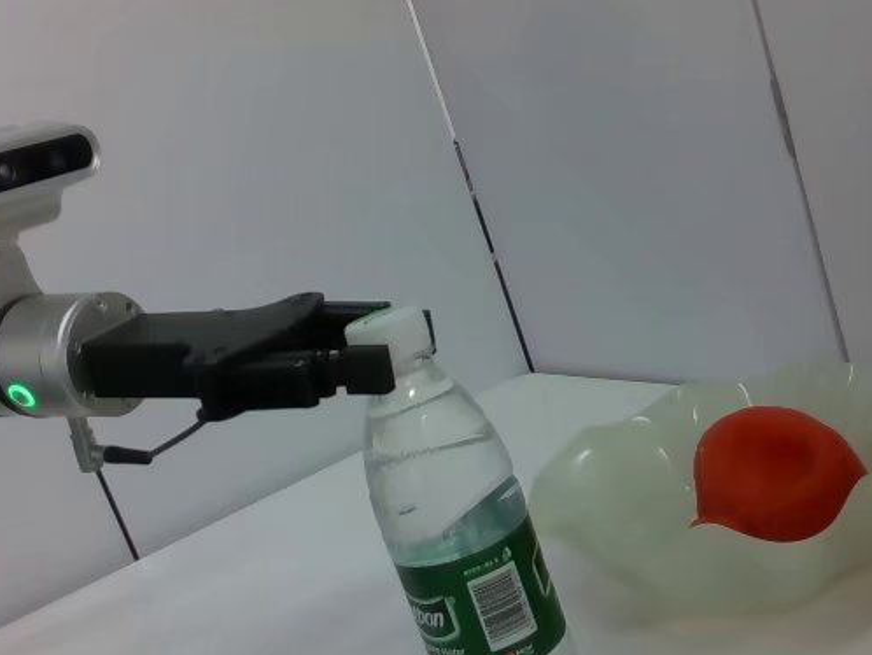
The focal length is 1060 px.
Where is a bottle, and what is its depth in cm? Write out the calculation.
Pixel: (445, 493)
Opposite edges: (390, 550), (525, 501)
Span in the image = √((525 - 390)² + (550 - 501)²) = 144 px
Actual span ≈ 5.8 cm
Depth = focal length · actual span / span in the image = 1060 · 5.8 / 144 = 42.7 cm
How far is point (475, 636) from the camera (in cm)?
41.8
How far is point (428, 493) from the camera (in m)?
0.413
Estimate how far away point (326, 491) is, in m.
0.878
